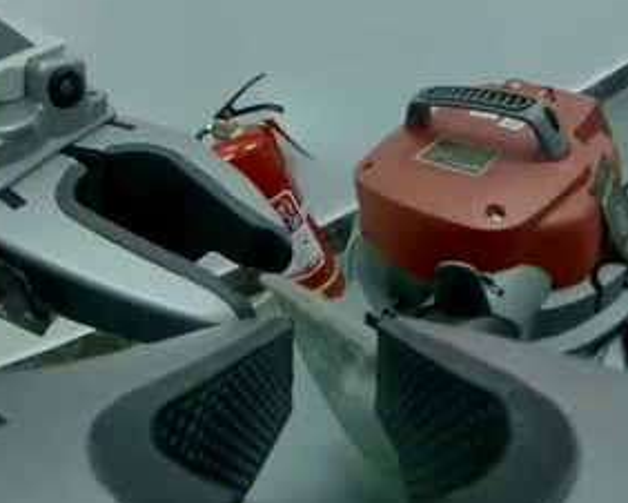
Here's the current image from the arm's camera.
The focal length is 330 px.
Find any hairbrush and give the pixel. I don't see the hairbrush anywhere in the frame.
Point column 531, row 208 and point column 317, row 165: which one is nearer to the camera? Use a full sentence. Of point column 317, row 165 and point column 531, row 208, the one nearer the lens is point column 531, row 208.
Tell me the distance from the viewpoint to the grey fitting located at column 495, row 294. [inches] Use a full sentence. Seen from the camera, the grey fitting located at column 495, row 294 lies at a depth of 8 in.
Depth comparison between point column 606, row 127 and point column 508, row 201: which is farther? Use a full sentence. Ranking point column 606, row 127 and point column 508, row 201 by depth, the farther comes out as point column 606, row 127.
